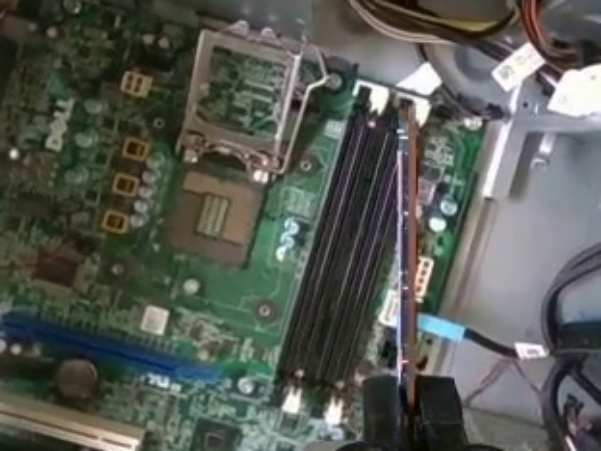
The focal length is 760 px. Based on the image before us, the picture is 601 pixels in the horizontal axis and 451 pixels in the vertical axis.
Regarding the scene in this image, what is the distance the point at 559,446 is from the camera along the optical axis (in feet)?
1.112

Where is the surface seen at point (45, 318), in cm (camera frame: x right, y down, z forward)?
(-12.6, 4.6, 38.9)

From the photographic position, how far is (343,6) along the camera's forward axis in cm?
37.5

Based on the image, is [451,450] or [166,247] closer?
[451,450]

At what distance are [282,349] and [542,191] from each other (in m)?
0.157

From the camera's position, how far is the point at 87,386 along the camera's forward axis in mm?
388

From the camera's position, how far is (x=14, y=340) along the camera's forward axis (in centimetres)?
38.7

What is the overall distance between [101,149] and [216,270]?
0.270ft

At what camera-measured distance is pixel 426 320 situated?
1.207ft

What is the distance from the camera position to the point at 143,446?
39.7cm

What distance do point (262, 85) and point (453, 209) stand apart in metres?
0.111

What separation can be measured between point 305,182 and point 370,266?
5.3 cm

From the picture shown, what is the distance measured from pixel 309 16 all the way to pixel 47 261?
0.190 meters

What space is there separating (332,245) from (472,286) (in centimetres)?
8.1

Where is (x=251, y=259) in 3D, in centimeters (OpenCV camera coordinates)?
(-2.4, 1.6, 38.4)

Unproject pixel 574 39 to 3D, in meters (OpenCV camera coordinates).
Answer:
(0.132, -0.089, 0.352)

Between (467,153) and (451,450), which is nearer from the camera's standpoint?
(451,450)

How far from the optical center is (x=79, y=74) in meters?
0.375

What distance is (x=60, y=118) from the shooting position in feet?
1.238

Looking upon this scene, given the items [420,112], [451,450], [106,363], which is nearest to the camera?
[451,450]

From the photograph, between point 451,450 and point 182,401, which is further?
point 182,401

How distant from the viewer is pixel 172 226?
0.381m

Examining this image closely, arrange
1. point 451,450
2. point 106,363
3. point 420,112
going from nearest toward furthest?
point 451,450
point 420,112
point 106,363
